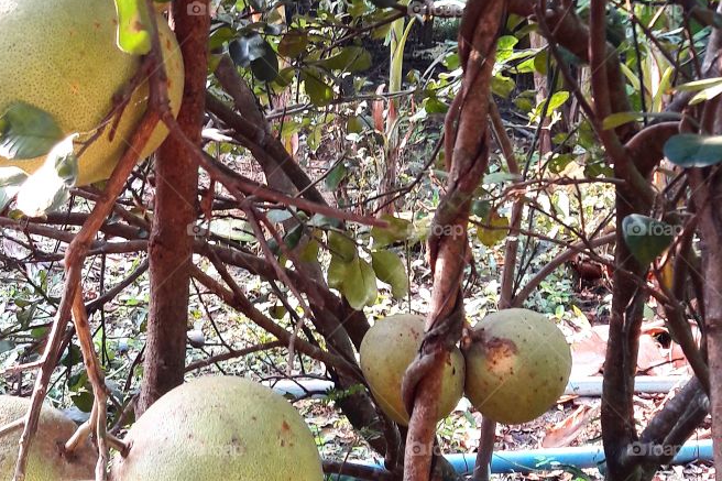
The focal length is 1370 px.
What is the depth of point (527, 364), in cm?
152.2
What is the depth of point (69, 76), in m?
0.87
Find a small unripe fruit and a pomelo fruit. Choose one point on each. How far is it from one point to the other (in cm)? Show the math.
Small unripe fruit: pixel (516, 365), depth ≈ 152.4 cm
Pomelo fruit: pixel (40, 67), depth ≈ 86.0 cm
Difference in the image plane ≈ 55.0 cm
Depth difference = 152.4 - 86.0 = 66.4 cm
Distance = √(difference in the image plane² + depth difference²) = √(55.0² + 66.4²) = 86.2 cm
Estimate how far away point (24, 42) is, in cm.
86.5
